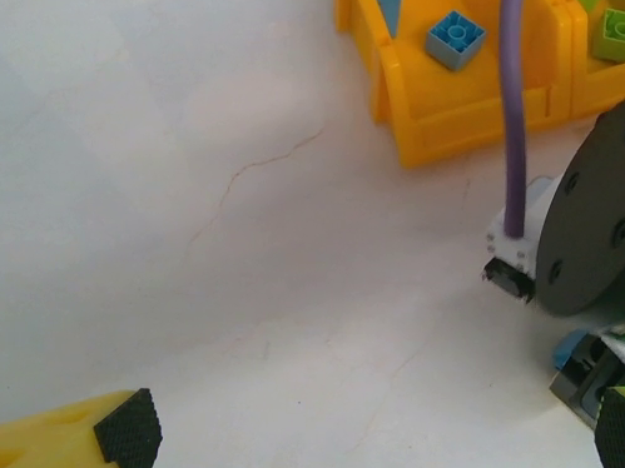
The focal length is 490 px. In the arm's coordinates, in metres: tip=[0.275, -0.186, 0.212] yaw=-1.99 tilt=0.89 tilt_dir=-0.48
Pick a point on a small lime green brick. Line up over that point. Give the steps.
Small lime green brick: pixel (620, 40)
Spot straight below the gripper: (350, 445)
Error right in the image ≈ 0.199 m
Error up in the image ≈ 0.277 m
Image right, in the arm's axes = (cos(yaw), sin(yaw)) = (cos(-1.99), sin(-1.99)) = (-0.407, -0.913)
Image up, in the arm's axes = (-sin(yaw), cos(yaw)) = (0.913, -0.407)
Move = error right · image right + error up · image up = 0.199 · (-0.407, -0.913) + 0.277 · (0.913, -0.407) = (0.172, -0.294) m
Target = tip + move = (0.275, -0.186) + (0.172, -0.294) = (0.447, -0.480) m
Length of the move = √(0.172² + (-0.294)²) = 0.341 m
Lined up before the move (within 0.02 m)? 0.341 ≥ 0.02, so no
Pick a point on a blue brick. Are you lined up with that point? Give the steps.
Blue brick: pixel (454, 43)
Spot straight below the gripper: (350, 445)
Error right in the image ≈ 0.073 m
Error up in the image ≈ 0.271 m
Image right, in the arm's axes = (cos(yaw), sin(yaw)) = (cos(-1.99), sin(-1.99)) = (-0.407, -0.913)
Image up, in the arm's axes = (-sin(yaw), cos(yaw)) = (0.913, -0.407)
Move = error right · image right + error up · image up = 0.073 · (-0.407, -0.913) + 0.271 · (0.913, -0.407) = (0.218, -0.177) m
Target = tip + move = (0.275, -0.186) + (0.218, -0.177) = (0.493, -0.363) m
Length of the move = √(0.218² + (-0.177)²) = 0.281 m
Lined up (within 0.02 m)? 0.281 ≥ 0.02, so no
